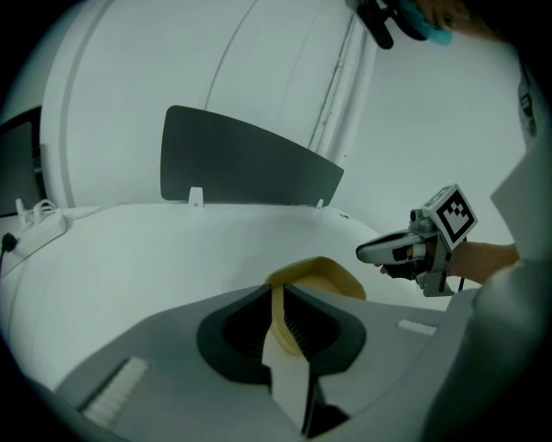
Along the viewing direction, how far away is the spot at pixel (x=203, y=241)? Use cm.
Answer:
23.9 cm
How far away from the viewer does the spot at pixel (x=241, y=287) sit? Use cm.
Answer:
18.5 cm
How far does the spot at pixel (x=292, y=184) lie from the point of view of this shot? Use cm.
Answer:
51.4 cm
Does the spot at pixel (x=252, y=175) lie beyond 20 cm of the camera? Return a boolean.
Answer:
true
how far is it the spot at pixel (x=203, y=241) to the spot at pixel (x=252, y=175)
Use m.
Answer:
0.252 m
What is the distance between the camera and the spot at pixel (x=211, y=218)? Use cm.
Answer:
31.5 cm
